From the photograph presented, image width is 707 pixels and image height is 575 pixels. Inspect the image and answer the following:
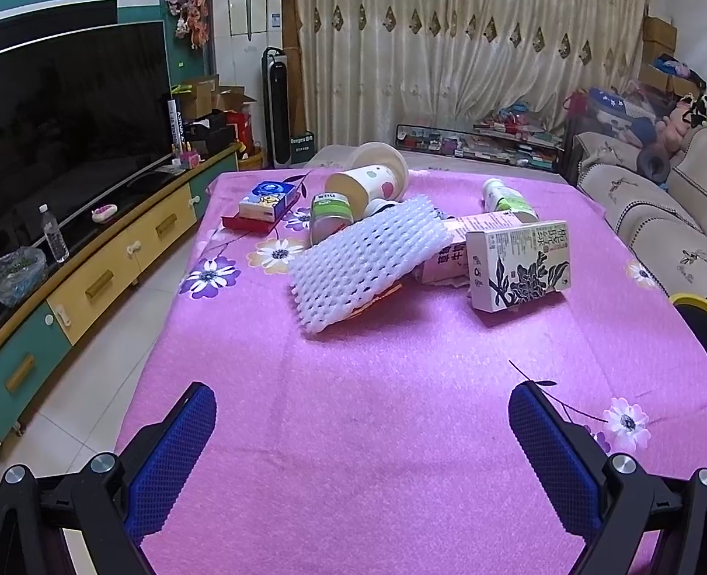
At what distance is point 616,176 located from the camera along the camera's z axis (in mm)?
1504

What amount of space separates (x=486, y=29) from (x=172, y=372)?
9.841 feet

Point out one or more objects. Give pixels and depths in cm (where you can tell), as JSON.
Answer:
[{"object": "pink flowered tablecloth", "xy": [361, 430], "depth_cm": 23.5}, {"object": "small green jar", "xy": [331, 217], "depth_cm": 38.2}, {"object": "blue box", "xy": [267, 199], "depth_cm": 45.9}, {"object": "floral carton", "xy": [521, 266], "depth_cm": 30.8}, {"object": "white foam net", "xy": [366, 260]}, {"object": "pink carton", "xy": [448, 255]}]

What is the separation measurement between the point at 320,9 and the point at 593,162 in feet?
7.589

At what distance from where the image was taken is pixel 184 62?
193.0 cm

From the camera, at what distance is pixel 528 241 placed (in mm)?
307

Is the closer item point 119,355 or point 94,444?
point 94,444

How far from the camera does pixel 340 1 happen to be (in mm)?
2169

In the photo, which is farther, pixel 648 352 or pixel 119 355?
pixel 119 355

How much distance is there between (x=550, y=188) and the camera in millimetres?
537

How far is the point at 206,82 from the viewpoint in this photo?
179.0cm

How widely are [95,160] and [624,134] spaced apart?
10.014ft

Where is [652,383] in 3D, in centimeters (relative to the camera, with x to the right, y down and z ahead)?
(28.7, 9.2, 24.6)

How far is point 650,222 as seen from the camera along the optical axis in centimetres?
114.9

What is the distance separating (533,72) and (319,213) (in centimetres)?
282.1

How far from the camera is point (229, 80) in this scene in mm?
2164

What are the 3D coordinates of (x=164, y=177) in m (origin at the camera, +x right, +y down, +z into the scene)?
(-0.980, -0.570, 1.616)

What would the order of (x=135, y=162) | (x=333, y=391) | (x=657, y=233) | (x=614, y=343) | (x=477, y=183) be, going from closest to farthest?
(x=333, y=391) < (x=614, y=343) < (x=477, y=183) < (x=657, y=233) < (x=135, y=162)
